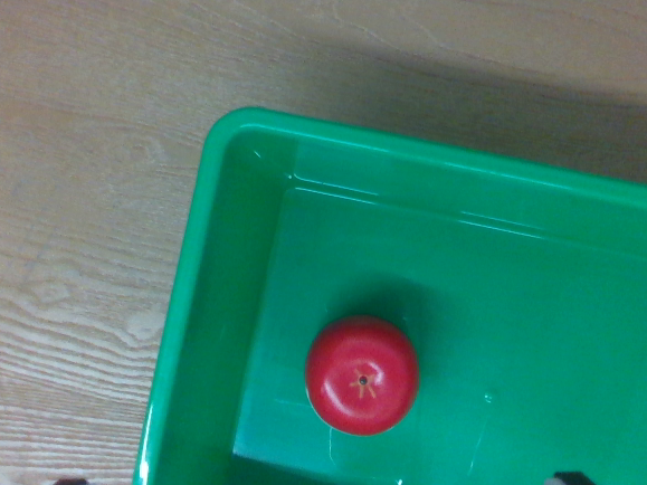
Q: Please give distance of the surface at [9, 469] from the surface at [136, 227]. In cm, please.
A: Looks like 20.5cm.
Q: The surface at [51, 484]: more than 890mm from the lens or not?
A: no
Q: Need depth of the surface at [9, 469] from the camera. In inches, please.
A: Approximately 20.2in.
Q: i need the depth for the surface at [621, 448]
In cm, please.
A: It's about 47.7cm away.
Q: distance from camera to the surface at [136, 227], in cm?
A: It's 49.8cm away.
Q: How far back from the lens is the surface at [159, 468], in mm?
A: Around 371mm.
